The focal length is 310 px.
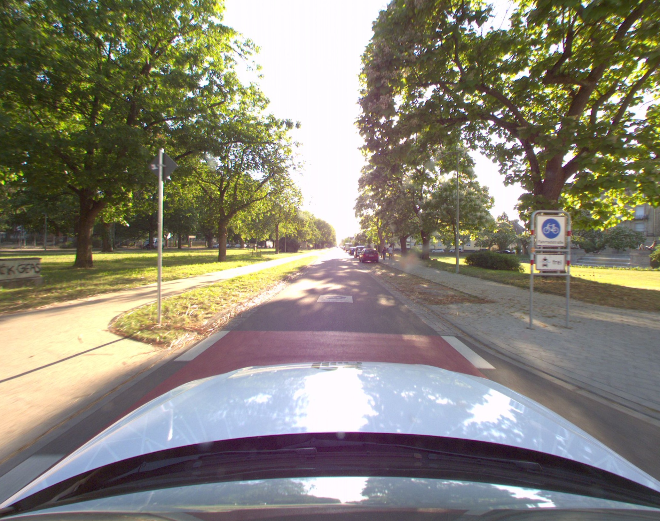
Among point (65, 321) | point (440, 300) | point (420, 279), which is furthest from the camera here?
point (420, 279)

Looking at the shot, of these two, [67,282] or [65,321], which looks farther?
[67,282]

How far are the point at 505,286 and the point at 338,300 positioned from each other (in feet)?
24.4

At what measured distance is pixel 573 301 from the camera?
28.1ft

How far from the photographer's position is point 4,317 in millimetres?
5554

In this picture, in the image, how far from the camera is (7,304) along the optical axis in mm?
6349

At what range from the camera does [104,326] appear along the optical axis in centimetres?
530

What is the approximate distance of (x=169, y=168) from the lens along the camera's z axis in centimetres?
567

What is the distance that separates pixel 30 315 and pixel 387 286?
34.2 ft

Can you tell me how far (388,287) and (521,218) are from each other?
6916 mm

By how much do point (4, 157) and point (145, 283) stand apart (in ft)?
15.9

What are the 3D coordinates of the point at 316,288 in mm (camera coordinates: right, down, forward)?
(-491, 982, 11173)

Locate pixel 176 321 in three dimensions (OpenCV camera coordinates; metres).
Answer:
(-2.84, 1.10, 5.83)

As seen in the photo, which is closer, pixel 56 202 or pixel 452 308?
pixel 452 308

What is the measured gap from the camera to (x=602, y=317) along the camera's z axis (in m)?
6.64

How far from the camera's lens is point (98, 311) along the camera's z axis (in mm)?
6222

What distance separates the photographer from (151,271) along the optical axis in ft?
44.8

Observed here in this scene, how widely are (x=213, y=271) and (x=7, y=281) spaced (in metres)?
8.28

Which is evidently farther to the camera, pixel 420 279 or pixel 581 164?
pixel 420 279

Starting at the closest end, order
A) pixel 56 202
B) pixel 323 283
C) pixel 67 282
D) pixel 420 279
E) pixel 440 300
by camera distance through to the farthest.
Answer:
pixel 440 300 < pixel 67 282 < pixel 323 283 < pixel 420 279 < pixel 56 202

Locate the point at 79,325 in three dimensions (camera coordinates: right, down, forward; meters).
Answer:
(-4.20, 1.06, 5.29)

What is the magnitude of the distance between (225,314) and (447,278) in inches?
457

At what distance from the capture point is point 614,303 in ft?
26.8
